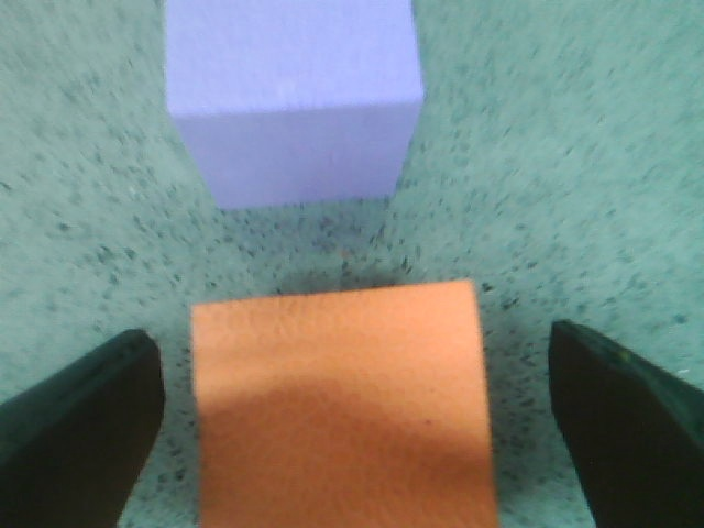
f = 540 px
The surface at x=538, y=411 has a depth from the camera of 16.5 cm.
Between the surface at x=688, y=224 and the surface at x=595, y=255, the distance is 3.5 cm.
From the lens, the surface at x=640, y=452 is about 7.4 cm away.
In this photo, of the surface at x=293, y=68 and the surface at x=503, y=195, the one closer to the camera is the surface at x=293, y=68.
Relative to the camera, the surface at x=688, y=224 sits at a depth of 18.6 cm.
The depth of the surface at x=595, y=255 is 18.1 cm.
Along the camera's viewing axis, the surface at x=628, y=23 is 21.0 cm out.
